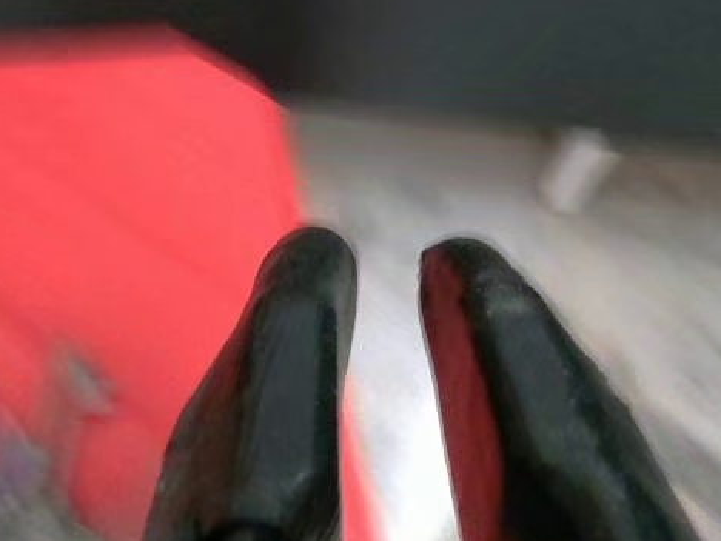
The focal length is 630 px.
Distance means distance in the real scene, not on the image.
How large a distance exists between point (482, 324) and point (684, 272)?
0.825 metres

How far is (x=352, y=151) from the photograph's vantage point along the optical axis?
0.817 m

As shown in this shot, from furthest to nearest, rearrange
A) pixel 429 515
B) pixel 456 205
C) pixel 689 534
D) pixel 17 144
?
pixel 456 205 > pixel 429 515 > pixel 17 144 > pixel 689 534

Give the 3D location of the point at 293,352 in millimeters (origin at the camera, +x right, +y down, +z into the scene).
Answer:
(-7, 8, 63)

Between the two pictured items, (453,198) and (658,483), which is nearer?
(658,483)

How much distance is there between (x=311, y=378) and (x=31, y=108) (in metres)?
0.231

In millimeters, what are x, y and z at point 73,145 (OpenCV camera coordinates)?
(-110, -48, 232)

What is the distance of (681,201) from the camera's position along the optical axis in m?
0.837

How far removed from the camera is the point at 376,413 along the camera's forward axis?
2.111ft

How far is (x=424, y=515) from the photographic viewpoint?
0.604 meters

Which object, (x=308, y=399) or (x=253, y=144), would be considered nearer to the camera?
(x=308, y=399)

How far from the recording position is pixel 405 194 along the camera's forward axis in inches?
31.24

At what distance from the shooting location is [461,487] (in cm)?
7.2

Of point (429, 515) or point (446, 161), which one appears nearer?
point (429, 515)

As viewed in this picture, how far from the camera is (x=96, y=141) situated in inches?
9.27

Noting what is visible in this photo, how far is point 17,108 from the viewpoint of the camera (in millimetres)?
239

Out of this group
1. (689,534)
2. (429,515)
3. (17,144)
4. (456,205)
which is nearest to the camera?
(689,534)

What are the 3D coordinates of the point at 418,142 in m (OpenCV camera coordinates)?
(0.077, -0.176, 0.836)

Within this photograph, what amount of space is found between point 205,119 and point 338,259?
187 millimetres

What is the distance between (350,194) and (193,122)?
54.0 centimetres

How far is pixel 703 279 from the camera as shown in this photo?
78.6 cm

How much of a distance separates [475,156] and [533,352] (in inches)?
31.50

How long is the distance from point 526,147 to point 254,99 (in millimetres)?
657
